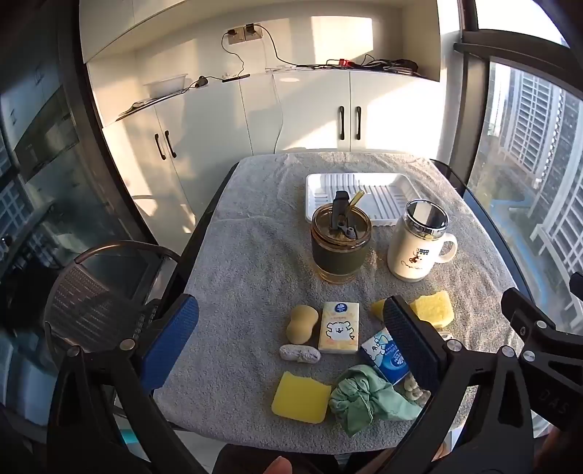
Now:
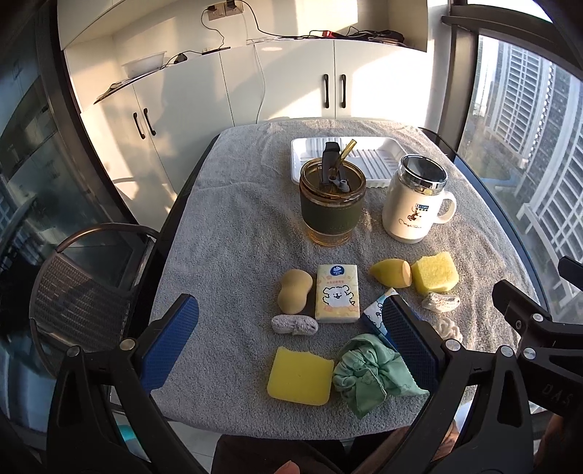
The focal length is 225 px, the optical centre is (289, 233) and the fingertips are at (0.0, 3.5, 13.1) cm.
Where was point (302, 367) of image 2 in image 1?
[303, 390]
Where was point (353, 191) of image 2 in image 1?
[359, 238]
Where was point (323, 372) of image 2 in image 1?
[321, 395]
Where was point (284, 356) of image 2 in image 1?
[289, 379]
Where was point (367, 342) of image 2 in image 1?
[361, 373]
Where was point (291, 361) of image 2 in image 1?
[294, 384]
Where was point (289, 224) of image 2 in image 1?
[300, 260]
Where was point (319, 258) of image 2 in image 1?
[326, 294]
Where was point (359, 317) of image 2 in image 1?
[357, 350]
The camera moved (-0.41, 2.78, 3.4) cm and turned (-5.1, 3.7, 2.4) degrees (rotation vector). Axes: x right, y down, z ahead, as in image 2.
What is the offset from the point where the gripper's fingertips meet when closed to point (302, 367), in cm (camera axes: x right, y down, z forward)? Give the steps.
In image 1: (303, 390)
Lens distortion: too large to triangulate
Estimated depth ≈ 20.8 cm
Right of the camera ≈ 1.4 cm
Down from the camera ≈ 14.2 cm
Offset = (right, down, depth) − fingertips = (1.4, 14.2, 20.8) − (0.0, 3.5, 13.1) = (1.4, 10.7, 7.7) cm
If I closed now, would that point be between the fingertips? no
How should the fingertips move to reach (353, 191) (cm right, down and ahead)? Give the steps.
In image 1: (359, 238)
Lens distortion: too large to triangulate
Estimated depth ≈ 26.0 cm
Right of the camera ≈ 7.8 cm
Down from the camera ≈ -5.1 cm
Offset = (right, down, depth) − fingertips = (7.8, -5.1, 26.0) − (0.0, 3.5, 13.1) = (7.8, -8.6, 12.9) cm
If I closed now, would that point be between the fingertips? no
